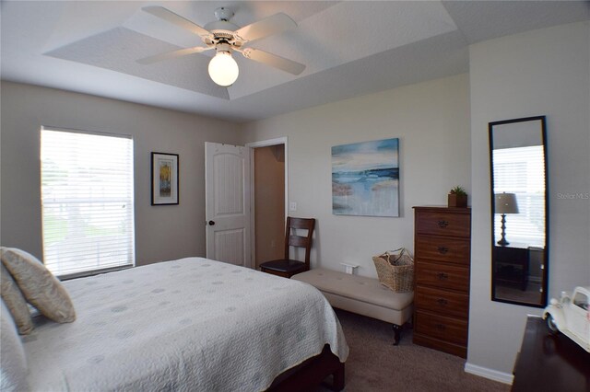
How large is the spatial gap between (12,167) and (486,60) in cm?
410

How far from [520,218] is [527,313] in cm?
65

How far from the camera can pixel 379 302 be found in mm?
2754

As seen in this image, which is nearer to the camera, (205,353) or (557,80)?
(205,353)

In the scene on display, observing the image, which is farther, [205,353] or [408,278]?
[408,278]

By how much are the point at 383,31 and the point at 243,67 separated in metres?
1.54

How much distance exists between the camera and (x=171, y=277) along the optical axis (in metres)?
2.30

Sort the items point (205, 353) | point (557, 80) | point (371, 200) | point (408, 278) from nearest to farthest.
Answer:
1. point (205, 353)
2. point (557, 80)
3. point (408, 278)
4. point (371, 200)

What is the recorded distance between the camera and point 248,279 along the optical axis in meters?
2.23

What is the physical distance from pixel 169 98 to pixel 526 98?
3331 mm

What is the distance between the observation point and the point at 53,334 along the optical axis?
1392mm

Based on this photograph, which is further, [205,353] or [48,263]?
[48,263]

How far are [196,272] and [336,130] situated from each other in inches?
91.1

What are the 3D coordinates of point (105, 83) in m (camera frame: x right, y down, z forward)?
(-1.83, -1.09, 2.98)

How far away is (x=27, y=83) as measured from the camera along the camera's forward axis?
2924 millimetres

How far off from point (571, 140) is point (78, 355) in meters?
2.86

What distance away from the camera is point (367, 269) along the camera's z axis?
3488 mm

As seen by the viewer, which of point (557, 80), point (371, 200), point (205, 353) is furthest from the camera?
point (371, 200)

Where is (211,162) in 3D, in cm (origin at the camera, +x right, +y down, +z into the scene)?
(-114, -46, 421)

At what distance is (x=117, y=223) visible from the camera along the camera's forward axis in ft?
11.6

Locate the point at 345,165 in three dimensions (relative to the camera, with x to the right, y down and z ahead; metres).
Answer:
(0.59, -0.36, 3.63)

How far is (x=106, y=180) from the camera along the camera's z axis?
3.45 metres

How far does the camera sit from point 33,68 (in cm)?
261
